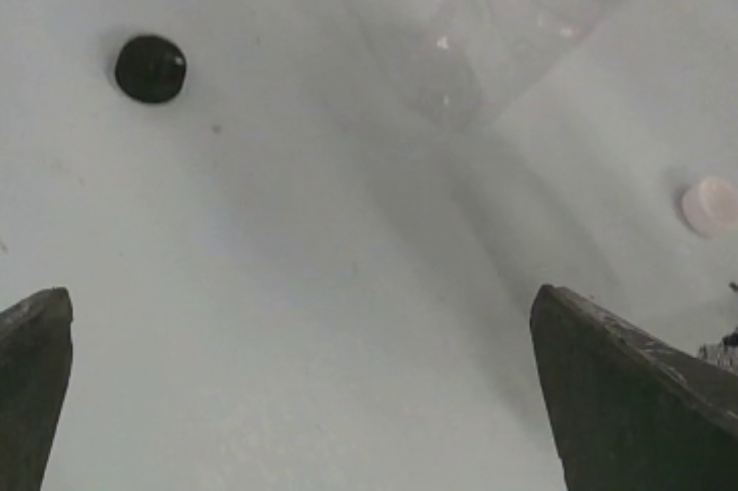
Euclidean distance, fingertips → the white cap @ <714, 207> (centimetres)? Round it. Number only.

36

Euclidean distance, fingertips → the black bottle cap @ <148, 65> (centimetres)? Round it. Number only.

22

